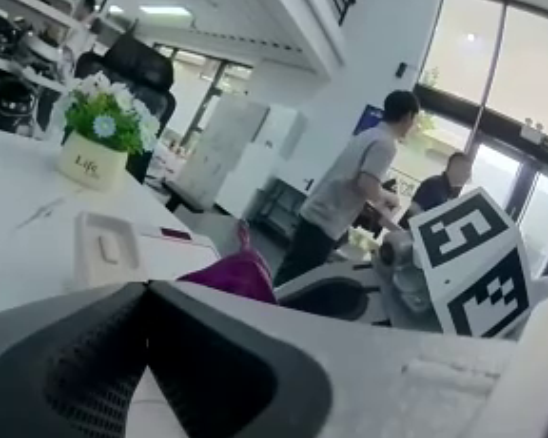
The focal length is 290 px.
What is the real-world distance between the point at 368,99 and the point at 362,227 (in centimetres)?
156.9

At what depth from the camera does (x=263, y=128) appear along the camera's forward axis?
3.908m

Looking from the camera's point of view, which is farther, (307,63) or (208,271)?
(307,63)

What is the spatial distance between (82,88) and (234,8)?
3.831 metres

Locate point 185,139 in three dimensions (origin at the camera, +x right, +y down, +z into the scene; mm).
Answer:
(-1496, -1363, 4800)

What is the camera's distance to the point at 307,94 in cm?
397.1

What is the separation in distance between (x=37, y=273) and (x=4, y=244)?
0.153 ft

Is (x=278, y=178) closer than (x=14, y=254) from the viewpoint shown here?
No

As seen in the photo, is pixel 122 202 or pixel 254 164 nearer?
pixel 122 202

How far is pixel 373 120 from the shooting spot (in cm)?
368.8

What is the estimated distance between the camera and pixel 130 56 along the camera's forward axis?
3.066 ft

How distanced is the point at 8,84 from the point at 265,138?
3161mm

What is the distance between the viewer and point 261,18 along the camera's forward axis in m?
3.286

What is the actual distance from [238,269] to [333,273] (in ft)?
0.295

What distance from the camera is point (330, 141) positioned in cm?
386.5

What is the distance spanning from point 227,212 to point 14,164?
369.1 cm

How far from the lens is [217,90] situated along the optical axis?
4.620m

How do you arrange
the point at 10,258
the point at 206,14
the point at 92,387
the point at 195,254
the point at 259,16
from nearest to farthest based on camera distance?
1. the point at 92,387
2. the point at 10,258
3. the point at 195,254
4. the point at 259,16
5. the point at 206,14

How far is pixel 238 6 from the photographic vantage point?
3.136m

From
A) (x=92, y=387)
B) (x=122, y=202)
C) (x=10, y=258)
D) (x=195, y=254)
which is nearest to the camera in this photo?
(x=92, y=387)

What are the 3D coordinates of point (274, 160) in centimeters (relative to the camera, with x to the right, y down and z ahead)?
(3.1, -73.0, 379.3)

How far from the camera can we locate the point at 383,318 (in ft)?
0.715

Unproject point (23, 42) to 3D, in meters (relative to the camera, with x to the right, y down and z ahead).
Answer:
(-1.453, -1.038, 1.055)
